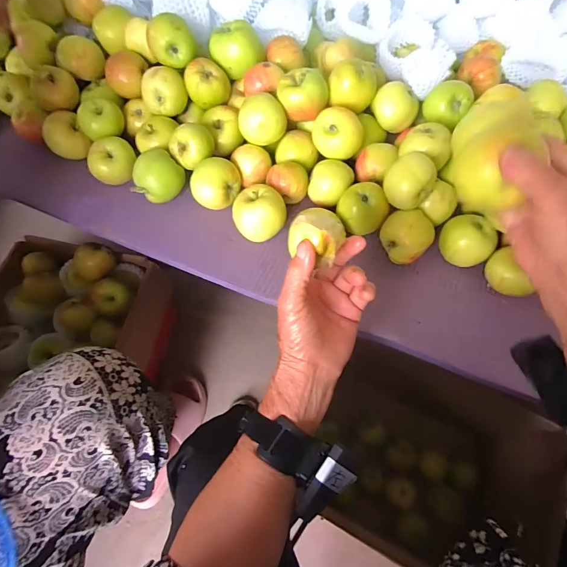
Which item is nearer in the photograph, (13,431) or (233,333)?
(13,431)

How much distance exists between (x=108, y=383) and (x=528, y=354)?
0.397 meters

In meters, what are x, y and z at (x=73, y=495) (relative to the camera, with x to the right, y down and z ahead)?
(-0.207, 0.208, 0.353)

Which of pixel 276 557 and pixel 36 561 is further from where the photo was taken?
pixel 36 561

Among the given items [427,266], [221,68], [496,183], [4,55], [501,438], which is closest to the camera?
[496,183]

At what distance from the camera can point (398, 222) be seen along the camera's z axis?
17.58 inches

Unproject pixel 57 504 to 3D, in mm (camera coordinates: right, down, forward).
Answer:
(-217, 213, 345)

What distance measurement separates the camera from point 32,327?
672mm

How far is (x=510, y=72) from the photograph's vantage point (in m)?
0.553

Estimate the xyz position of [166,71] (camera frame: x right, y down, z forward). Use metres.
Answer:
(-0.160, -0.289, 0.510)

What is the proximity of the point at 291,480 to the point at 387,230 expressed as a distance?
30.2 centimetres

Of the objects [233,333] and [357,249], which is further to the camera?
[233,333]

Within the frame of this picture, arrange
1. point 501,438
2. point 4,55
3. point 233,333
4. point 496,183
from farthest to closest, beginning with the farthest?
point 233,333 → point 501,438 → point 4,55 → point 496,183

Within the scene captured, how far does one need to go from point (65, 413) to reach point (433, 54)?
598 mm

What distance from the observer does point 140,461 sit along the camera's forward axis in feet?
1.455

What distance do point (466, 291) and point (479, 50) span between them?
15.21 inches

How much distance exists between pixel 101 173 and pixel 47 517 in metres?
0.414

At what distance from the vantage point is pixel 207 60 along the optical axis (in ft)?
1.708

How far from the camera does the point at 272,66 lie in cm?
50.9

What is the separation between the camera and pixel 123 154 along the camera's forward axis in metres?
0.523

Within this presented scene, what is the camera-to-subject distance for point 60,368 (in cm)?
37.7

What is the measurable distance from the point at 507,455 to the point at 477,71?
65.6 centimetres

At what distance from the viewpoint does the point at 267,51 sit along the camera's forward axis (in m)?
0.544
